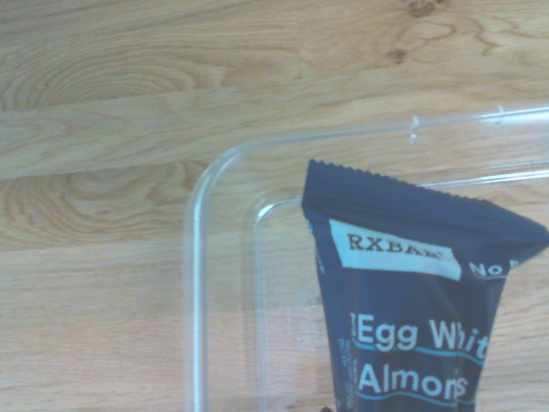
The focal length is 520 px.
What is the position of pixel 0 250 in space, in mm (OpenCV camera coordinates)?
(-182, 32, 347)

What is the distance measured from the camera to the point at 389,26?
349 mm

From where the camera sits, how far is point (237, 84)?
353 millimetres

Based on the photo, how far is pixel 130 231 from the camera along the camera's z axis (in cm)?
34.0

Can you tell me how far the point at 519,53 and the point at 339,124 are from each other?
0.12m

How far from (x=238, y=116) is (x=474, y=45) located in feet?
0.52

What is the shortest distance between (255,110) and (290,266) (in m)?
0.11

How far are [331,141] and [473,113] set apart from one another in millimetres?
90

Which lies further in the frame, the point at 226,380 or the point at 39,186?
the point at 39,186

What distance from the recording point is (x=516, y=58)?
334mm

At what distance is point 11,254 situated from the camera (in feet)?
1.13

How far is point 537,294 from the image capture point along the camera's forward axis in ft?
0.99

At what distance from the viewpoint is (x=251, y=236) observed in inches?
12.99

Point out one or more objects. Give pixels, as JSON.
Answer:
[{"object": "bar", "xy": [413, 317]}]

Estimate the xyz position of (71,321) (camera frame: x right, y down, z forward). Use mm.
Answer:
(-129, 76, 332)

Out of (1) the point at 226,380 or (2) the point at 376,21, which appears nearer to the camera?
(1) the point at 226,380

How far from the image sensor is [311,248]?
0.32m
